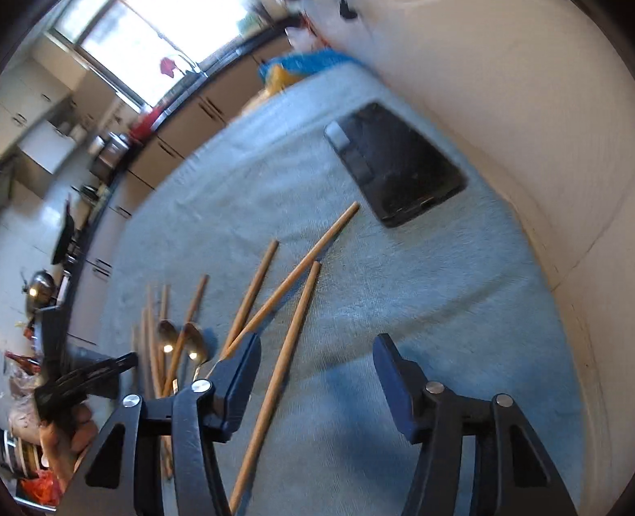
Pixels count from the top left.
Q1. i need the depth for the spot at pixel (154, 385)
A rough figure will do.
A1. about 8 in

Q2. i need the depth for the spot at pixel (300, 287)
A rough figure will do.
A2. about 7 in

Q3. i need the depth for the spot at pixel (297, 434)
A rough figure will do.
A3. about 5 in

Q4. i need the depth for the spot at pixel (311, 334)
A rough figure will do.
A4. about 6 in

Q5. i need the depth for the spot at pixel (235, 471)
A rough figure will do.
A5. about 5 in

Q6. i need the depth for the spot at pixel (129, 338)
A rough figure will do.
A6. about 12 in

